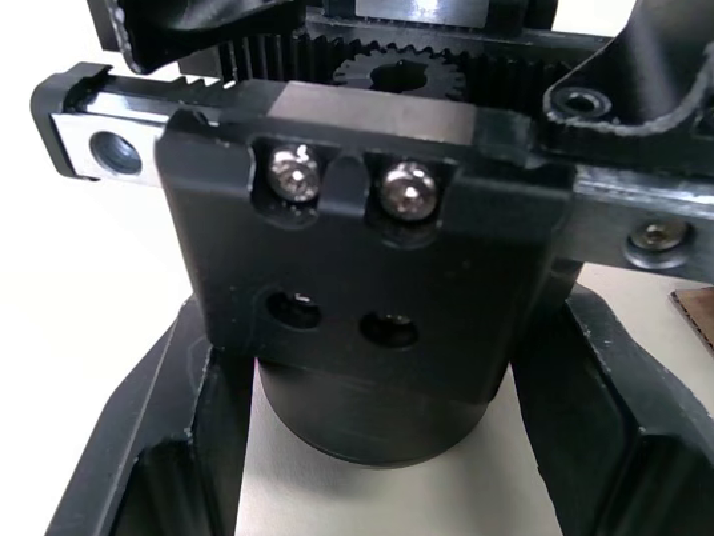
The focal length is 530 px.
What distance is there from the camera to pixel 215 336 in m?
0.063

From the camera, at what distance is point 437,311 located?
55 mm

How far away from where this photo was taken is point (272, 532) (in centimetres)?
8.5

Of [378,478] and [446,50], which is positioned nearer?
[446,50]

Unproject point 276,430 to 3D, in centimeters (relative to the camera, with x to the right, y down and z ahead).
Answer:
(-1.5, 2.9, 9.6)

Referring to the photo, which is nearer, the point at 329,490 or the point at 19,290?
the point at 329,490

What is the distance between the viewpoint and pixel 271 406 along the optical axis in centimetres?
9.8

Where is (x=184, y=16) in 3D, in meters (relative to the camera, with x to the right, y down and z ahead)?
(-0.021, -0.031, 0.063)

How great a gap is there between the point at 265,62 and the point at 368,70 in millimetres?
16

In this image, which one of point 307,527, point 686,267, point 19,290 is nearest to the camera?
point 686,267

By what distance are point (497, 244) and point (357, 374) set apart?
0.023 m

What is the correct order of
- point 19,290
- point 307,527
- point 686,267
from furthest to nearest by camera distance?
point 19,290, point 307,527, point 686,267

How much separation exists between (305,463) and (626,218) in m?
0.066

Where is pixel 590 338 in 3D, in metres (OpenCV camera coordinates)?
(0.029, 0.009, 0.066)

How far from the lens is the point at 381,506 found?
8.8 centimetres

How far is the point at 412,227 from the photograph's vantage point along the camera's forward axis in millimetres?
51

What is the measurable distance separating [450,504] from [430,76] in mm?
68

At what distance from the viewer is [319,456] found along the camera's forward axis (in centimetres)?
9.3

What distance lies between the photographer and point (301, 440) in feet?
0.310

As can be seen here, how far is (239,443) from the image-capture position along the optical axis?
74mm

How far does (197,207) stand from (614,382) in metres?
0.050

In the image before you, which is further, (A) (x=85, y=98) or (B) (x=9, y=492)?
(B) (x=9, y=492)

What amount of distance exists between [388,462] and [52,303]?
79 mm
